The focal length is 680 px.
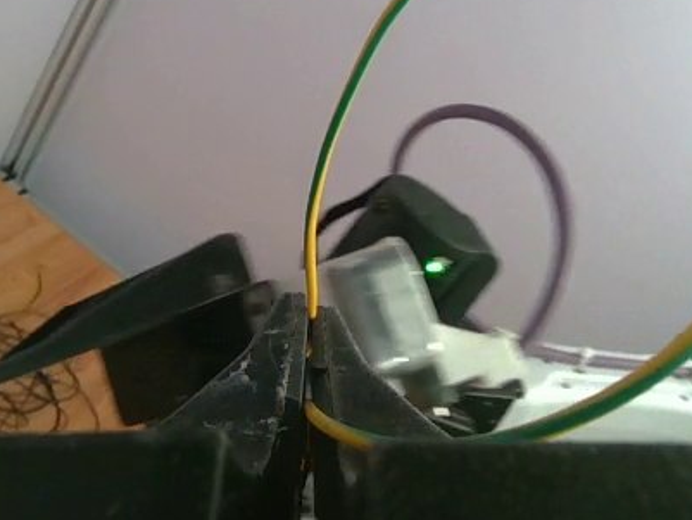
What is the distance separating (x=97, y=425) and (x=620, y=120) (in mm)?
648

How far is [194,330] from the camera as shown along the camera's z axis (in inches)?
10.53

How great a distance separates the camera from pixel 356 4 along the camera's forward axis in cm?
77.7

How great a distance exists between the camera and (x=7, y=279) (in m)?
0.769

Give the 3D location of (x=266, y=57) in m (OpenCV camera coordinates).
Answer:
(-0.099, -0.252, 0.826)

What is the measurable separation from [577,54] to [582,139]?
9.3 centimetres

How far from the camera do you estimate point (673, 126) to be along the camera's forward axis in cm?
73.0

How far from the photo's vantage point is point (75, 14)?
2.759 feet

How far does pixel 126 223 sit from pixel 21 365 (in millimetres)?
750

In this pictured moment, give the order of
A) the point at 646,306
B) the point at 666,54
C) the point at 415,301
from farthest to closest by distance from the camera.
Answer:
the point at 646,306, the point at 666,54, the point at 415,301

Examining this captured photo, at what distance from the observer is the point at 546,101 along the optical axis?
29.74 inches

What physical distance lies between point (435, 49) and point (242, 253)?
0.583 metres

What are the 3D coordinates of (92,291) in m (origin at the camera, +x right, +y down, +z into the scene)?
(-0.323, 0.039, 0.844)

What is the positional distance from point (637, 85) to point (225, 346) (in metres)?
0.625

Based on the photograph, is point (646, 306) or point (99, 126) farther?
point (99, 126)

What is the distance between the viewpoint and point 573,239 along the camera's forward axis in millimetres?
800

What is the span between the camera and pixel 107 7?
84.3cm

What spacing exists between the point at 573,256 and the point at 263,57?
0.446m

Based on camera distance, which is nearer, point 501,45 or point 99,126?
point 501,45

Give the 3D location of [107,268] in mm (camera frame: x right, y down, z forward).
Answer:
(-321, 11, 893)

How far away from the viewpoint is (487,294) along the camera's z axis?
0.850 m

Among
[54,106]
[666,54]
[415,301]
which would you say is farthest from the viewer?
[54,106]

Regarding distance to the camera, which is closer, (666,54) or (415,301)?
(415,301)
